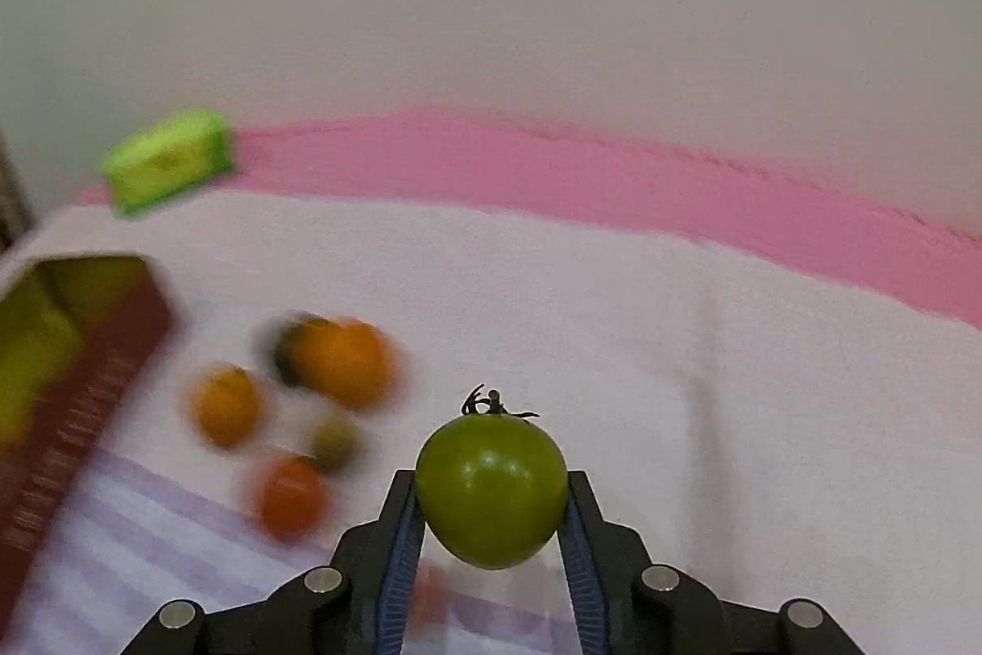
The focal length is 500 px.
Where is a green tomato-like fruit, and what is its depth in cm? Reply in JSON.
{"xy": [490, 473], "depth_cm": 9.9}
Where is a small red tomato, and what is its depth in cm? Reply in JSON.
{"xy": [292, 495], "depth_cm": 15.3}
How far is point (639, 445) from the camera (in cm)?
19.1
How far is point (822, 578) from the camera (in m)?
0.142
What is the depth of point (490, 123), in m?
0.431
